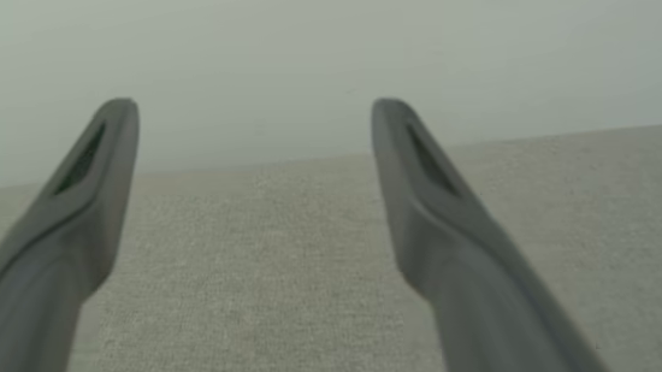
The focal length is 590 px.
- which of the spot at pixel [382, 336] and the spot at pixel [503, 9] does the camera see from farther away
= spot at pixel [503, 9]
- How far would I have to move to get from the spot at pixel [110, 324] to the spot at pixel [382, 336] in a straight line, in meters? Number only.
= 0.148
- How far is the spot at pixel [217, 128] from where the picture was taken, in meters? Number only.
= 0.679
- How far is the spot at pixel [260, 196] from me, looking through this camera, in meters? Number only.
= 0.440
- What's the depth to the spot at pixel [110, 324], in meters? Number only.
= 0.331
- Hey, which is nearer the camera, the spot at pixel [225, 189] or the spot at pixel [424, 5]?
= spot at pixel [225, 189]
